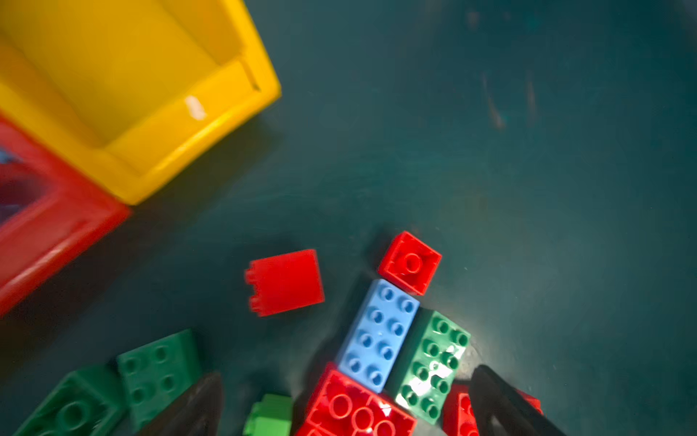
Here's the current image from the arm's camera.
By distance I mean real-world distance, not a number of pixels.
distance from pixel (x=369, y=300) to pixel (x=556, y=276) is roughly 17.1 centimetres
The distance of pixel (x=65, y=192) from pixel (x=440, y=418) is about 26.1 centimetres.
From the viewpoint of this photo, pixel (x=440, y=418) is 17.9 centimetres away.
